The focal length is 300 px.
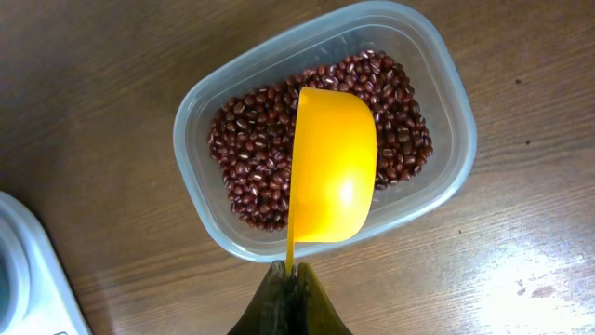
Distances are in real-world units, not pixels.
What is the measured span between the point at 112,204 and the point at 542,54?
366 mm

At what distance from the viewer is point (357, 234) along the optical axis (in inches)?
6.63

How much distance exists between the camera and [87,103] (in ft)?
0.902

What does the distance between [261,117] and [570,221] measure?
229 millimetres

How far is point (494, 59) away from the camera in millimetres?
212

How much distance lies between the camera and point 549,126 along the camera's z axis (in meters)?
0.209

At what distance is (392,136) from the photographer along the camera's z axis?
188mm

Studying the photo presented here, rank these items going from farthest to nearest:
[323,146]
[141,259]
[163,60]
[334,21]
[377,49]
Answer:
[141,259] > [163,60] > [377,49] > [334,21] > [323,146]

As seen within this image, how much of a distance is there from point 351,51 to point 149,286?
0.267m

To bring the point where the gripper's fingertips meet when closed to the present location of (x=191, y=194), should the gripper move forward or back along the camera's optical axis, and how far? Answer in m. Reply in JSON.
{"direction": "forward", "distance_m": 0.087}

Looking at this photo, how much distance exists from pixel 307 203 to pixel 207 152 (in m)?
0.114

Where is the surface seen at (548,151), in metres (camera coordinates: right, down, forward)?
(0.179, -0.011, 0.211)

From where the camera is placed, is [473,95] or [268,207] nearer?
[268,207]

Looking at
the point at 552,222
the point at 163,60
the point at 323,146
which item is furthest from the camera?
the point at 163,60

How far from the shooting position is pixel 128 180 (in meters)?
0.274

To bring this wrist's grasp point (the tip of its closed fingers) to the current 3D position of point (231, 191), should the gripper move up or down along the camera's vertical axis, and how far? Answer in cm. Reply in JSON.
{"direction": "up", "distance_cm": 1.9}

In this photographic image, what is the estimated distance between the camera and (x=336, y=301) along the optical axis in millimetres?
249

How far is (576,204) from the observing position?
0.211 metres

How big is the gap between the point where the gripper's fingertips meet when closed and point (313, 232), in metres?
0.016

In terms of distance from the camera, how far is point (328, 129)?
9.9 centimetres

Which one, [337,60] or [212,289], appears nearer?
[337,60]

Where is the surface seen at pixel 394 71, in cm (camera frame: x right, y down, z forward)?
(6.3, -6.0, 18.8)

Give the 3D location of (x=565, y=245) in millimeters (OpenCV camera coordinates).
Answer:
(194, 56, 214)

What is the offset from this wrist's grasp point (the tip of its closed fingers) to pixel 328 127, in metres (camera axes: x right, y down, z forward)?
(0.011, -0.048, 0.005)

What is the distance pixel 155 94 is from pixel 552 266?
34.0 cm

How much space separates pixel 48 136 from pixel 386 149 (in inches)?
12.15

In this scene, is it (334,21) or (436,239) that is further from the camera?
(436,239)
